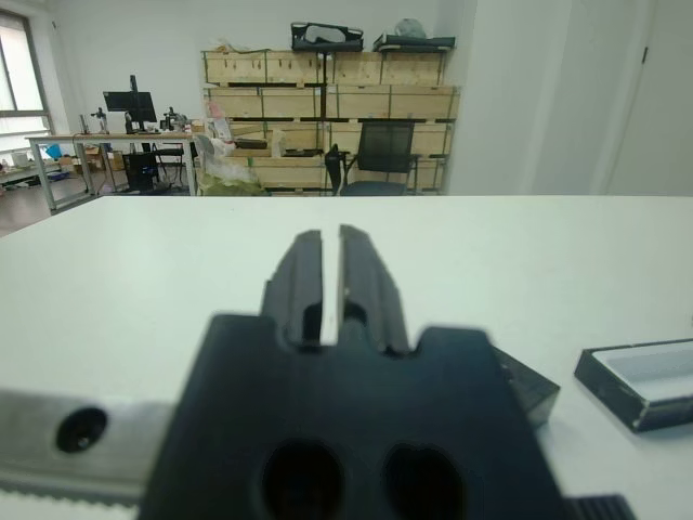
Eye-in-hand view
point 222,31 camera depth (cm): 305.5
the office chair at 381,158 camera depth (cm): 247.7
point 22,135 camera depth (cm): 354.4
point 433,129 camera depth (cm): 262.3
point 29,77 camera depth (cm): 352.9
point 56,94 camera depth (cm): 348.2
